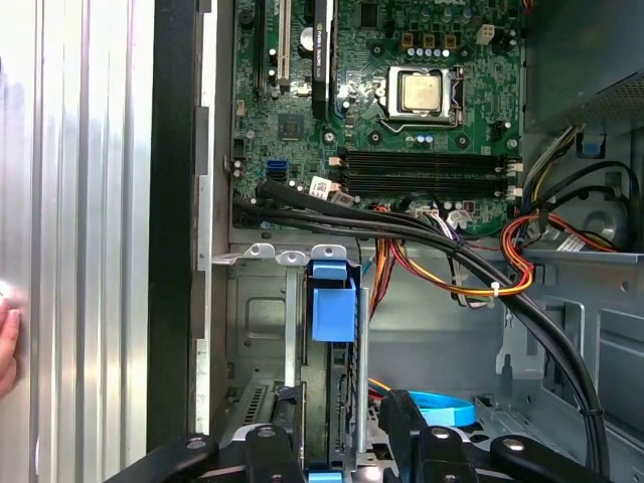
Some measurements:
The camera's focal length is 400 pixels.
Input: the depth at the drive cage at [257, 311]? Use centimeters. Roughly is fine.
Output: Somewhere near 35 cm.
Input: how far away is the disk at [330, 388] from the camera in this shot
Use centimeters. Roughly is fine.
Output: Looks like 20 cm.
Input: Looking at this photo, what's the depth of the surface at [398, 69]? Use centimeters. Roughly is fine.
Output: It's about 33 cm away.
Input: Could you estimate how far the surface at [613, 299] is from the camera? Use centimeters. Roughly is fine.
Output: 23 cm or so.
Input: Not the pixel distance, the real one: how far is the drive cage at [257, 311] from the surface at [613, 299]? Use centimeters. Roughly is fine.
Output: I'd say 26 cm.
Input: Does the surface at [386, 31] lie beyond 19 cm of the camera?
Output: yes
